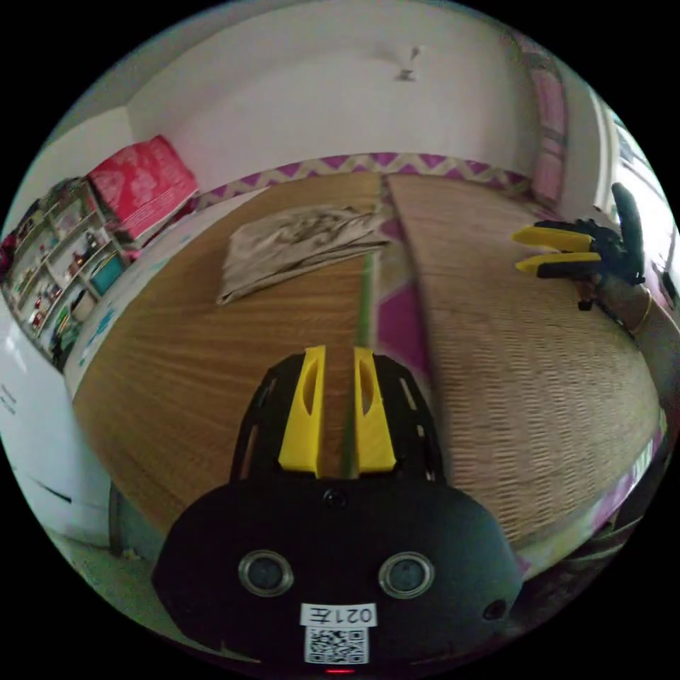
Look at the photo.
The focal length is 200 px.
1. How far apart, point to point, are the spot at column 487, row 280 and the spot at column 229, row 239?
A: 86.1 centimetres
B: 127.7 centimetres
A
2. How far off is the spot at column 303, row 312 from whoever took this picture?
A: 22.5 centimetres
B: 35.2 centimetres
B
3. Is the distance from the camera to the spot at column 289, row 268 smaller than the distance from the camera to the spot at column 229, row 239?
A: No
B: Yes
B
